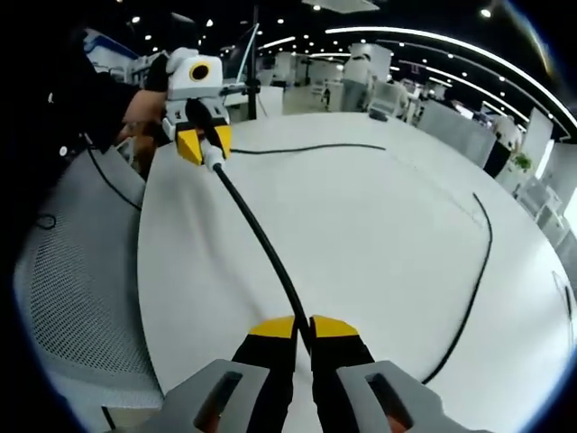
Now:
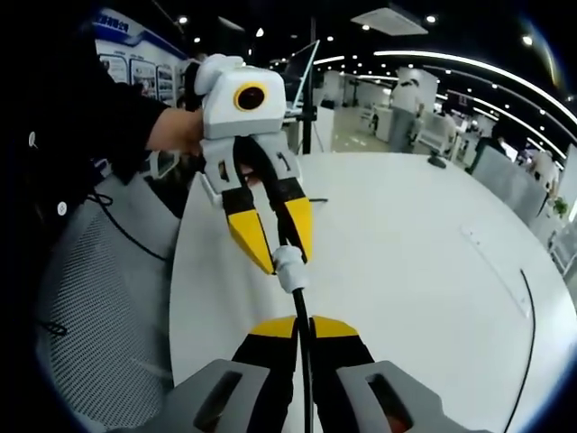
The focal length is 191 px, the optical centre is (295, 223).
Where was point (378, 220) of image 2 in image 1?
[311, 154]
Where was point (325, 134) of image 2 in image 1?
[273, 110]
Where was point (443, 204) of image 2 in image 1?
[379, 144]
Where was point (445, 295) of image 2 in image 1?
[379, 199]
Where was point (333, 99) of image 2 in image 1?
[284, 80]
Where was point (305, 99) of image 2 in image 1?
[248, 74]
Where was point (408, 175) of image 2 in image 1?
[346, 127]
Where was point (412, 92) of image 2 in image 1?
[364, 65]
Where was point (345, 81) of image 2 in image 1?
[297, 61]
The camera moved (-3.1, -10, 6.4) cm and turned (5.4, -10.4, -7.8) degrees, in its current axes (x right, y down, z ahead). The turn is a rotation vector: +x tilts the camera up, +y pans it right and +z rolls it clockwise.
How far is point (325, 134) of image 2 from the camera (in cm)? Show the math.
Same point in image 1: (273, 110)
Lens distortion: too large to triangulate
Depth ≈ 195.9 cm
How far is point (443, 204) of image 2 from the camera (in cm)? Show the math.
Same point in image 1: (379, 144)
Lens distortion: too large to triangulate
Depth ≈ 40.8 cm
